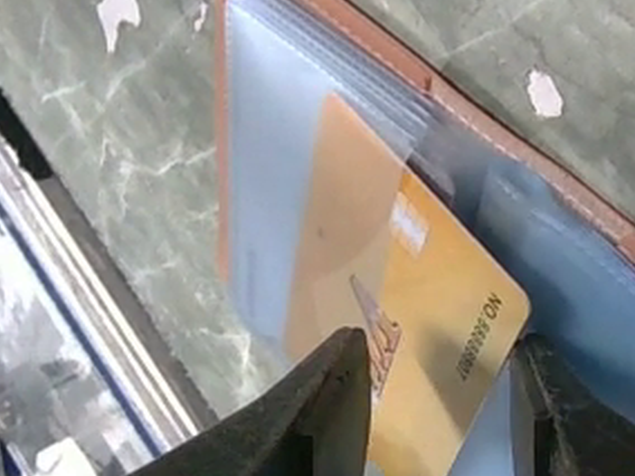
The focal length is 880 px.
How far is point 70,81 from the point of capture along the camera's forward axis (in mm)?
306

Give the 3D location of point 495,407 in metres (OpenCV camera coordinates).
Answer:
(0.032, 0.030, 0.155)

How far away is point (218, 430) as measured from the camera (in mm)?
104

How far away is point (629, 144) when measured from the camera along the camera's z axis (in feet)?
0.400

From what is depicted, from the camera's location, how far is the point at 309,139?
0.547 ft

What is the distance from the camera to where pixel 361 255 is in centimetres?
16.9

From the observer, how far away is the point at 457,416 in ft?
0.532

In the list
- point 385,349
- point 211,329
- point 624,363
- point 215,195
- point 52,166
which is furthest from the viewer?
point 52,166

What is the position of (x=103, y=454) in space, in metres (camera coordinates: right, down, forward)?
(-0.121, 0.125, 0.536)

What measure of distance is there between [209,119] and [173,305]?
4.02 inches

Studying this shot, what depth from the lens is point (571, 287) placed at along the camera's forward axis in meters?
0.131

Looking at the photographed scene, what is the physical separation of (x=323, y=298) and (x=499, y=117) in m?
0.064

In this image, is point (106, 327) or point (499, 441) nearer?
point (499, 441)

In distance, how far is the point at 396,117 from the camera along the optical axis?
0.482 ft

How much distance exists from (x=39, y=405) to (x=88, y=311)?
0.252m

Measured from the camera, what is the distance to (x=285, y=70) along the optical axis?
6.42 inches

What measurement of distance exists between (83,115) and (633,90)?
225 millimetres

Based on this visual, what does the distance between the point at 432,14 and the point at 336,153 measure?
31mm

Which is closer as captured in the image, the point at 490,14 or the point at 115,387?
the point at 490,14

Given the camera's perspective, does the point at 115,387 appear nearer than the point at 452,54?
No

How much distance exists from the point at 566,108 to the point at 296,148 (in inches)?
2.33

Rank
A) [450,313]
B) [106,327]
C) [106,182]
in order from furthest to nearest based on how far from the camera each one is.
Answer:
[106,327] → [106,182] → [450,313]

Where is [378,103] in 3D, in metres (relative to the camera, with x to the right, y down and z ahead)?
(0.010, -0.023, 0.148)
